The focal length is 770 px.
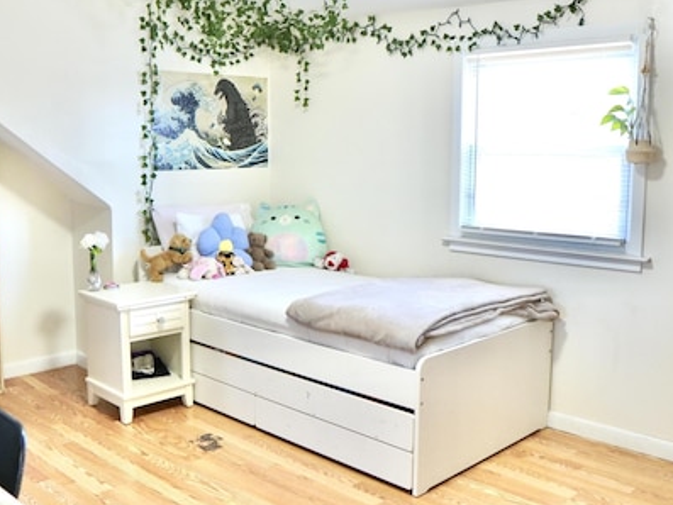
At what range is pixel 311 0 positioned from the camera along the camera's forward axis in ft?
13.1

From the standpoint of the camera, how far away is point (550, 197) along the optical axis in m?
3.68

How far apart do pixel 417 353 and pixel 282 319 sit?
0.76 m

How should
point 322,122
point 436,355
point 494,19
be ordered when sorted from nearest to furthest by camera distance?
point 436,355, point 494,19, point 322,122

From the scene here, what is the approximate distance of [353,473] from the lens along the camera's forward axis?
3.23 m

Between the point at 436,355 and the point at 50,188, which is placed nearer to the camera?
the point at 436,355

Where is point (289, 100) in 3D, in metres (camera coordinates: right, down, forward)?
(-0.30, -0.96, 4.84)

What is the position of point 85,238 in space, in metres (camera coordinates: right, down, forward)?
(-1.28, -0.07, 3.92)

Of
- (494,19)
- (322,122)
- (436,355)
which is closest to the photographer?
(436,355)

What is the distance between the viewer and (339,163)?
4.59 metres

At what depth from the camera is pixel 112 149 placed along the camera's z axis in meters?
4.16

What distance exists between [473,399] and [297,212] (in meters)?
1.80

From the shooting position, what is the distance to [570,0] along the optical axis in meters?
3.51

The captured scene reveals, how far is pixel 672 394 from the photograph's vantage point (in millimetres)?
3360

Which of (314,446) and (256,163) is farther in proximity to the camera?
(256,163)

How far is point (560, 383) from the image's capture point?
3.72 m

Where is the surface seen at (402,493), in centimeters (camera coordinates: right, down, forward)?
(26, 96, 305)

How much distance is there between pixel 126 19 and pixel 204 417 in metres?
2.15

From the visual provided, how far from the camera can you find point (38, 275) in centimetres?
441

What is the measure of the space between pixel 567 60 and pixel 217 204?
221 centimetres

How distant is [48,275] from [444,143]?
2388mm

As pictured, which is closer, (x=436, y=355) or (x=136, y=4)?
(x=436, y=355)

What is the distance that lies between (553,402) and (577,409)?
0.40 feet
